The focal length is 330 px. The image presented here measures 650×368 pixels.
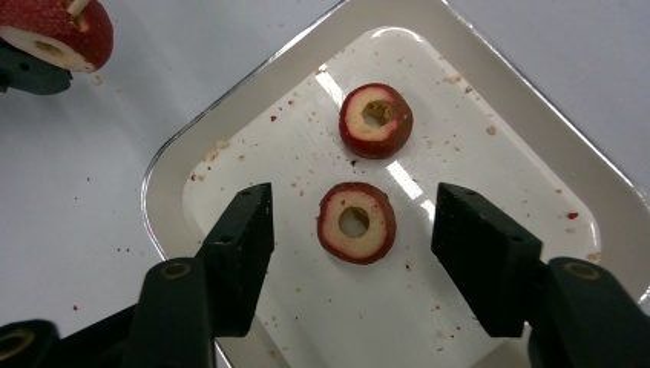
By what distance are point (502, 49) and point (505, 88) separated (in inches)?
1.05

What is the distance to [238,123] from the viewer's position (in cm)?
15.0

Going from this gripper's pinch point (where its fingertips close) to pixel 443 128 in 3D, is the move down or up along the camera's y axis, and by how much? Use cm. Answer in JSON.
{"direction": "up", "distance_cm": 3.0}

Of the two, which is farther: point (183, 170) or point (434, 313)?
point (183, 170)

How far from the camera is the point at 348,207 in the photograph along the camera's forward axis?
0.391 feet

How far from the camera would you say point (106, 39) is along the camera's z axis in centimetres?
11.1

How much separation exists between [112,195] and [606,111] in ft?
0.723

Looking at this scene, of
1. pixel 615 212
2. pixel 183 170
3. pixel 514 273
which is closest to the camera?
pixel 514 273

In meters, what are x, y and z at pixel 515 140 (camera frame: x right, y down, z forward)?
(0.077, -0.017, 0.133)

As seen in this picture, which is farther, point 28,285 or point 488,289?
point 28,285

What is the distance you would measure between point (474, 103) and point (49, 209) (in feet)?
0.678

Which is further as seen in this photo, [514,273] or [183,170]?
[183,170]

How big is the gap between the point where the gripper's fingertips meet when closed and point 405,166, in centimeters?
3.8

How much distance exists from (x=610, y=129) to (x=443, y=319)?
3.93 inches

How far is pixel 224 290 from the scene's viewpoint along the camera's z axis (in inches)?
2.71

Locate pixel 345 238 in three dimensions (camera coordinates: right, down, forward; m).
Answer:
(0.008, 0.019, 0.118)

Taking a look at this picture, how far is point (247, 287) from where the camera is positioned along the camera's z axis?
0.074m

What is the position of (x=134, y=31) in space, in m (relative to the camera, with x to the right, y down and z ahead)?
(-0.100, -0.080, 0.174)

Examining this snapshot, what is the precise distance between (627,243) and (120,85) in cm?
22.9

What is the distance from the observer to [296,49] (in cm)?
14.0

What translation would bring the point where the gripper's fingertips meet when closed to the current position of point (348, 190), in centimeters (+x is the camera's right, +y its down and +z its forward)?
(0.0, -0.4, 0.8)

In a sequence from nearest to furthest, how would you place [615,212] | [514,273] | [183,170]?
[514,273] → [615,212] → [183,170]

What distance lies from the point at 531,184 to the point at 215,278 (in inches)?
4.78

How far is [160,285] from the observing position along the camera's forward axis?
0.198 ft

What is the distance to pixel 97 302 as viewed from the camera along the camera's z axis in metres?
0.154

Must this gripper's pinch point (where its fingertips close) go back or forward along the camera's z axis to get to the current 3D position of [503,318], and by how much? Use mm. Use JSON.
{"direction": "back", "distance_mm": 42}

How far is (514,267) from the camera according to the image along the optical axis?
67 mm
